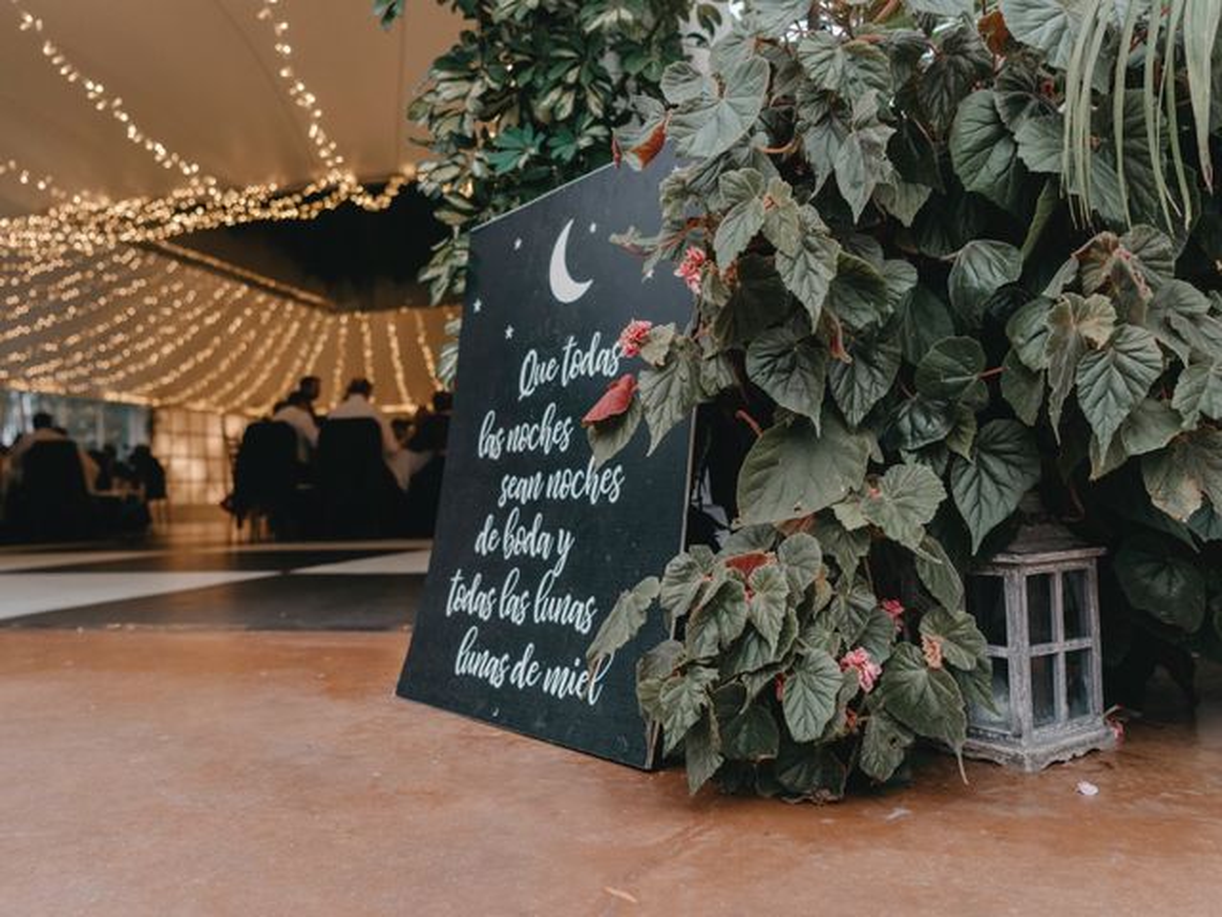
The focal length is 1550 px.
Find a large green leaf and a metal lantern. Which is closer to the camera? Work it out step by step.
Large green leaf: at (1074, 342), depth ~ 214.9 cm
Metal lantern: at (1039, 648), depth ~ 242.2 cm
Depths: 214.9 < 242.2
Closer: large green leaf
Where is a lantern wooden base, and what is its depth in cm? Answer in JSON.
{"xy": [1041, 746], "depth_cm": 241.6}
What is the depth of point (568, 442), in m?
2.805
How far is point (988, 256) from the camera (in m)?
2.285
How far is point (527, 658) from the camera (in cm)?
272.6
